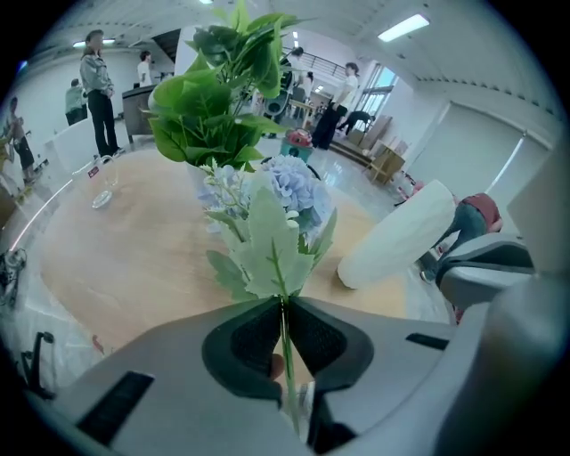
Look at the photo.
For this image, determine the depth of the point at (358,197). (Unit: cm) 160.2 cm.
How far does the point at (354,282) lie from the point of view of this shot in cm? 20.9 cm.
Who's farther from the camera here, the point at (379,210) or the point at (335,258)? The point at (379,210).
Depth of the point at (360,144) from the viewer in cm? 360.6 cm.
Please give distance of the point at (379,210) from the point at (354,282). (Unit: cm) 185.3 cm.
